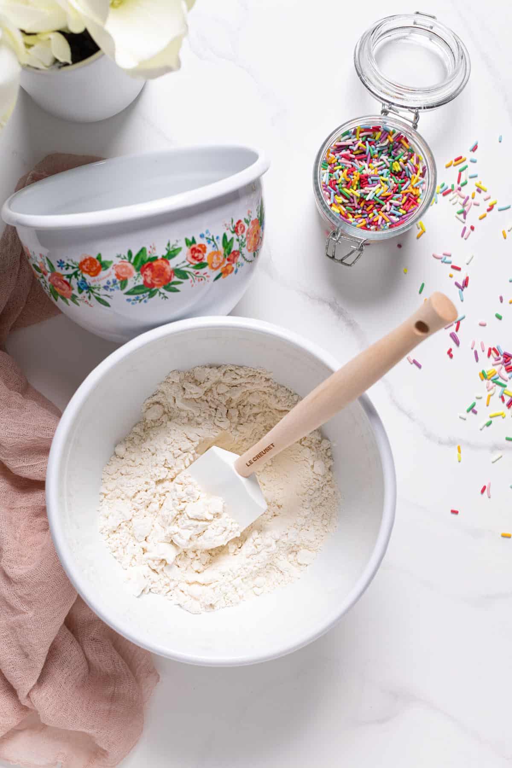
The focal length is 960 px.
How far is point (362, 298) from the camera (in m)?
0.73
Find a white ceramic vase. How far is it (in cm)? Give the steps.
Location: (83, 89)
Edge pixels: (23, 88), (141, 89)
Size in the image = sqrt((141 - 23)^2 + (89 - 88)^2) = 118 px
True size ≈ 7.8 cm
Distance = focal length * true size / size in the image = 960 * 7.8 / 118 = 63.5 cm
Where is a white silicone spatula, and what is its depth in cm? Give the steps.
Location: (313, 413)
Edge pixels: (212, 494), (449, 300)
Size in the image = sqrt((449 - 212)^2 + (494 - 300)^2) = 306 px
True size ≈ 18.6 cm
Distance = focal length * true size / size in the image = 960 * 18.6 / 306 = 58.4 cm
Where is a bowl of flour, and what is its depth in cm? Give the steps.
Location: (191, 532)
Edge pixels: (99, 366), (332, 624)
Size in the image = sqrt((332 - 99)^2 + (624 - 366)^2) = 348 px
True size ≈ 24.0 cm
Distance = focal length * true size / size in the image = 960 * 24.0 / 348 = 66.2 cm
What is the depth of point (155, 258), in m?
0.60
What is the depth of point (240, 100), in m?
0.72
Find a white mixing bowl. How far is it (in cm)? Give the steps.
Location: (255, 615)
Edge pixels: (86, 379), (344, 612)
Size in the image = sqrt((344 - 86)^2 + (612 - 379)^2) = 348 px
True size ≈ 23.2 cm
Distance = focal length * true size / size in the image = 960 * 23.2 / 348 = 64.0 cm
